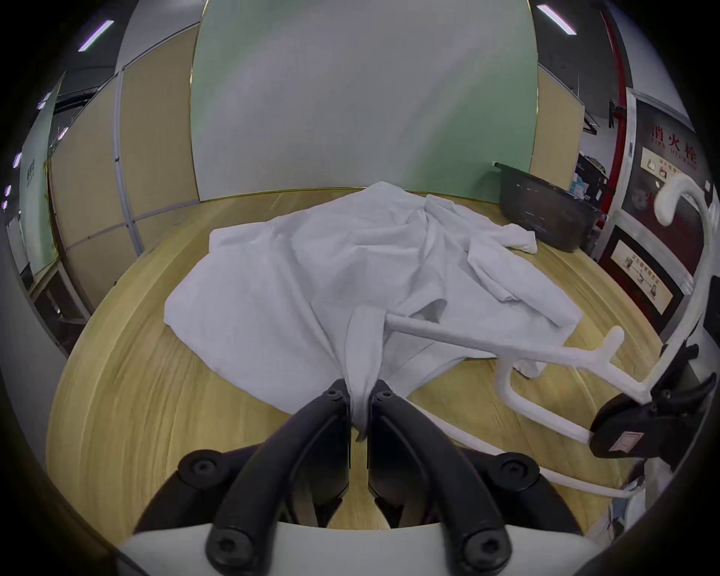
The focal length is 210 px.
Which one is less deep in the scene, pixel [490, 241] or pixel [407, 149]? pixel [490, 241]
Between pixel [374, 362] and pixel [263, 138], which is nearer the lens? pixel [374, 362]
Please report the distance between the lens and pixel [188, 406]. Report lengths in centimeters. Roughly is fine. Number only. 11
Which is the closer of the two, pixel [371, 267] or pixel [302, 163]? pixel [371, 267]
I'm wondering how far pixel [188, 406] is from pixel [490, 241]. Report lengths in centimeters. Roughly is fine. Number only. 41
